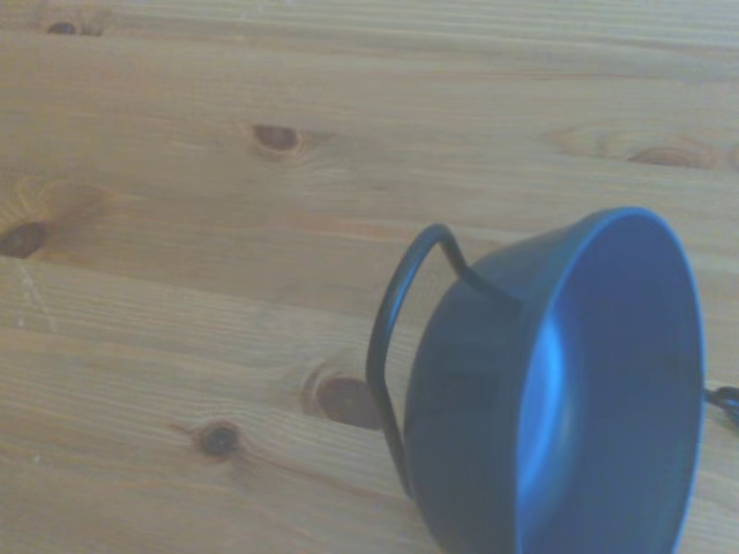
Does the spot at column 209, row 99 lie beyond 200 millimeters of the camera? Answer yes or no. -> Yes.
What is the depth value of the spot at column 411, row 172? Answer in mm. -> 342 millimeters.
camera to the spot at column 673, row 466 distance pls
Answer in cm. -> 25.1 centimeters.
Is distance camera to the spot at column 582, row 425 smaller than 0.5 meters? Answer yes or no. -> Yes.
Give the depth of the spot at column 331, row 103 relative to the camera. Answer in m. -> 0.367 meters.
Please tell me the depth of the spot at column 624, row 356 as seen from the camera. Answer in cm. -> 27.0 centimeters.
